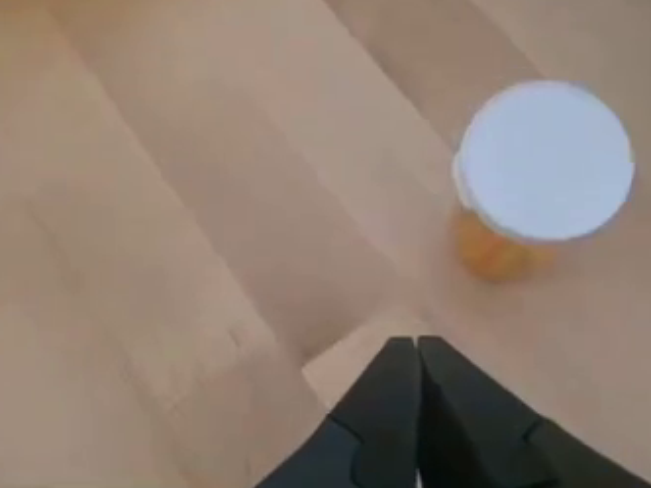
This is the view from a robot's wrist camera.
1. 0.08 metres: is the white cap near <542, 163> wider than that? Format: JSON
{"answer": false}
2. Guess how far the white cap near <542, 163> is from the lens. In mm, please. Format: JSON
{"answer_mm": 169}
